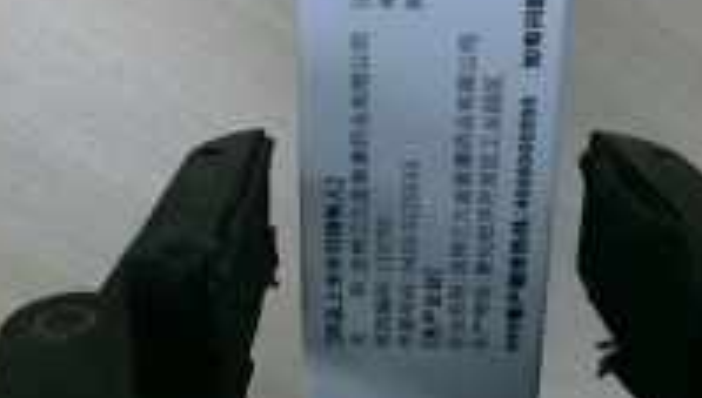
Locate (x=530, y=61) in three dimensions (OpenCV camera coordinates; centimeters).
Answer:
(1.9, -1.4, 7.9)

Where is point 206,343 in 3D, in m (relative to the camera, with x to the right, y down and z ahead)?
(-0.014, 0.014, 0.074)

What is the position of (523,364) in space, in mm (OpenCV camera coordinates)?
(20, 19, 91)

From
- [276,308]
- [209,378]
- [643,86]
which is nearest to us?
[209,378]

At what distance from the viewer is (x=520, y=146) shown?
8.2cm

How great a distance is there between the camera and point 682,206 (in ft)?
0.263

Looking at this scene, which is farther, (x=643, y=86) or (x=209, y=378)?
(x=643, y=86)

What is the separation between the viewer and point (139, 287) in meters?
0.072

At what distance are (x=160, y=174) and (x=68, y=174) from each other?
22mm

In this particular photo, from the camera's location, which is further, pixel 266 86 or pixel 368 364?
pixel 266 86

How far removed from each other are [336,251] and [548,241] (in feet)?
0.078

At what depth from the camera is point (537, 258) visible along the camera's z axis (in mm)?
87

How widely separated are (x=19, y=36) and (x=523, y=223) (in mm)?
137

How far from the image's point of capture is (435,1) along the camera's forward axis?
0.253 feet

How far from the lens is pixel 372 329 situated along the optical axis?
3.55 inches

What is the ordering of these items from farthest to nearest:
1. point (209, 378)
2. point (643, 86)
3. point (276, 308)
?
1. point (276, 308)
2. point (643, 86)
3. point (209, 378)

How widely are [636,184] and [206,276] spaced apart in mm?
51

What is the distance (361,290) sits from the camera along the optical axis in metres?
0.089

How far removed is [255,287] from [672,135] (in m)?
0.121

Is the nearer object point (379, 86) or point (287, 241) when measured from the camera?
point (379, 86)

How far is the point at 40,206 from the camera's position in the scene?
18.9cm

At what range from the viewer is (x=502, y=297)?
8.8 centimetres

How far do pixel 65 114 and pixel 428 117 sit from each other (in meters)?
0.126
